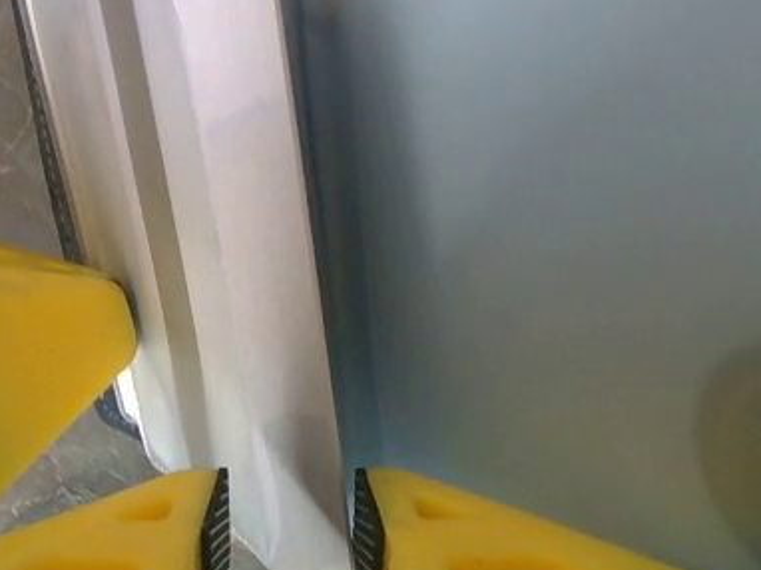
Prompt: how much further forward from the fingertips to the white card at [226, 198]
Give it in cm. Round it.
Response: 3 cm

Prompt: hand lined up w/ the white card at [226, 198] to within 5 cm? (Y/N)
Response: Y

